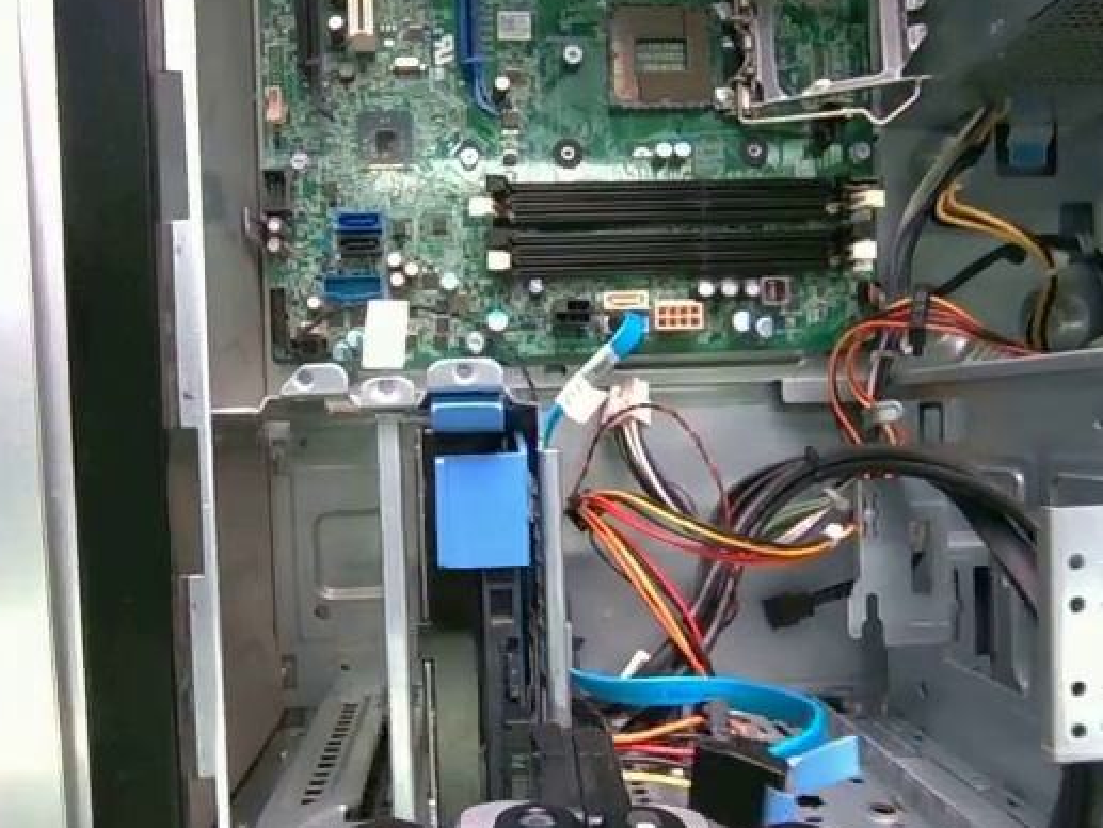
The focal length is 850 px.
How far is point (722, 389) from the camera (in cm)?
35.0
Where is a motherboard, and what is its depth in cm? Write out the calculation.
Position in the image: (504, 141)
Endpoints: (263, 140), (873, 140)
Size in pixels = 873 − 263 = 610 px
Physical size ≈ 24.4 cm
Distance from the camera = focal length × physical size ÷ size in pixels = 850 × 24.4 ÷ 610 = 34.0 cm
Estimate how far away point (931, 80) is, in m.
0.313
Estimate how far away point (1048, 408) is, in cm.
24.4
